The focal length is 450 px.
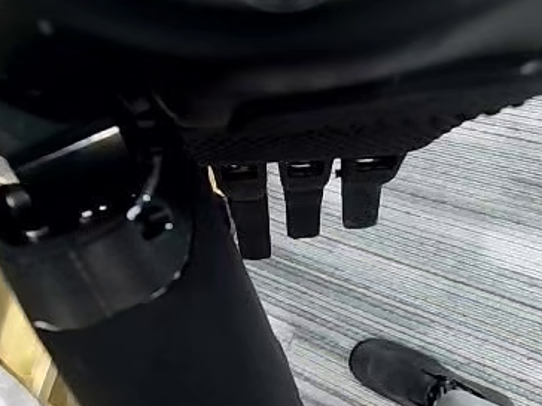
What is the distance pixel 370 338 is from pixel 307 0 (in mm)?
564

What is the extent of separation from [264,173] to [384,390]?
1.628ft

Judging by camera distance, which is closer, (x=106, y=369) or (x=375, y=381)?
(x=106, y=369)

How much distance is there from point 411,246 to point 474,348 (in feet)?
0.471

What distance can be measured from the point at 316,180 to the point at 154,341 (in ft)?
0.272

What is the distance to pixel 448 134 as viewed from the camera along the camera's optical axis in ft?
1.964

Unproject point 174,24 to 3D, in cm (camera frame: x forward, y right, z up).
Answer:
(4.7, -1.0, 1.7)

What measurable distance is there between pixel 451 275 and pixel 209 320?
549mm

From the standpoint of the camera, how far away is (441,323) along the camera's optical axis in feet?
1.804

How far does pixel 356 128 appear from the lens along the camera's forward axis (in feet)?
0.207

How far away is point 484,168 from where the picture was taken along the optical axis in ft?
1.897

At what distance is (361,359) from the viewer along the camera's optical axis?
0.549 metres

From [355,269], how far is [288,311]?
109 millimetres

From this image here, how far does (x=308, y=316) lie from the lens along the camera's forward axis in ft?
1.979

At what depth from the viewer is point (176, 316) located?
6.3 centimetres

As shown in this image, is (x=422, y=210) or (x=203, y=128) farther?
(x=422, y=210)

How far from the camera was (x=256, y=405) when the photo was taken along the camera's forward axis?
72 mm

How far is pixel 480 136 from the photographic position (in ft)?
1.927

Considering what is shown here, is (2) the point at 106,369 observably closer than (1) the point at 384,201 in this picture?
Yes

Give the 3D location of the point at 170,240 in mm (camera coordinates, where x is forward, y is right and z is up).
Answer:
(61, -14, -5)

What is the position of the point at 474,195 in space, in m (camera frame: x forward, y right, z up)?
(0.575, 0.248, 0.007)
